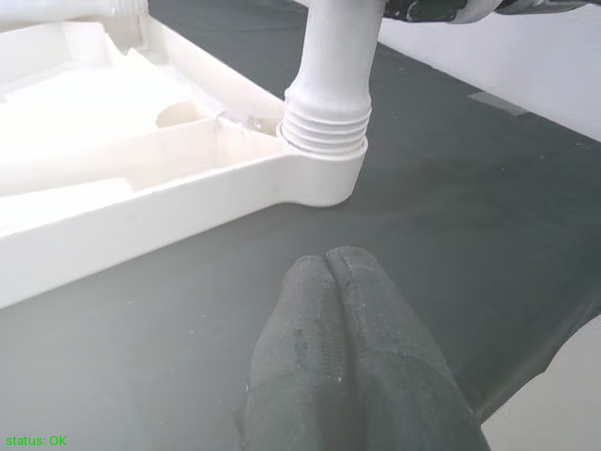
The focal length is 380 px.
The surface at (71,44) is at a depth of 30 cm.
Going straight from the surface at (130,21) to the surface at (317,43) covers 25 cm.
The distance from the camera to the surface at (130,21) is 33 cm.
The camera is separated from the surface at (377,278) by 8 cm.
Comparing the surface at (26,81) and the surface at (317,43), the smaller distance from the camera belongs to the surface at (317,43).
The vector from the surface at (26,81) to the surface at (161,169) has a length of 18 cm.
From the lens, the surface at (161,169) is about 20 cm away.
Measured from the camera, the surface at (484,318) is 18 cm away.
